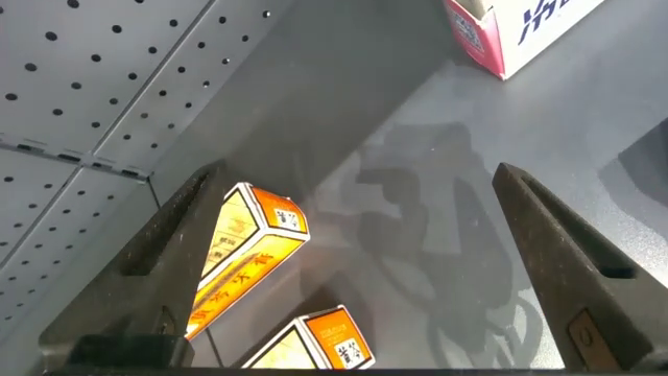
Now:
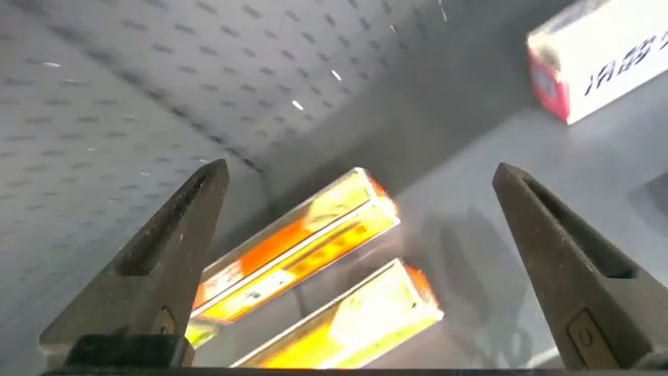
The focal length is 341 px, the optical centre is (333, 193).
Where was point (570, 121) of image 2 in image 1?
[505, 76]
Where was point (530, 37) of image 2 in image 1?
out of view
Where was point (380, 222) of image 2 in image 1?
[284, 246]
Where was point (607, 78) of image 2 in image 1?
[547, 15]
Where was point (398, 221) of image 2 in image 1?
[308, 237]
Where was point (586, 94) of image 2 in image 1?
[520, 42]
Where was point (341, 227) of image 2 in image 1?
[234, 264]
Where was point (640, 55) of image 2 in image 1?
out of view
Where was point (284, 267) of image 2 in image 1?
hidden
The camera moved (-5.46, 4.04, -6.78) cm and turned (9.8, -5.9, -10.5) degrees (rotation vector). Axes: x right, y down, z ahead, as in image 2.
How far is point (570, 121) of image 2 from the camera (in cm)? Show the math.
In image 1: (505, 76)
Lens distortion: small
With the camera's turn undone = (505, 76) rotated by (-9.8, 5.9, 10.5) degrees = (558, 170)
Parallax in y = 170 - 121 = 49 px
Pixels from centre = 170 - 193 = -23 px
Depth = (focal length × move down - pixels from centre × move ahead) / parallax = (341 × 4.04 - (-23) × (-6.78)) / 49 = (1377.64 - 155.94) / 49 = 1221.7 / 49 = 24.9 cm
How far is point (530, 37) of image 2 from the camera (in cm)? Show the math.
In image 1: out of view, so can't triangulate
Depth by eye ≈ 22.1 cm
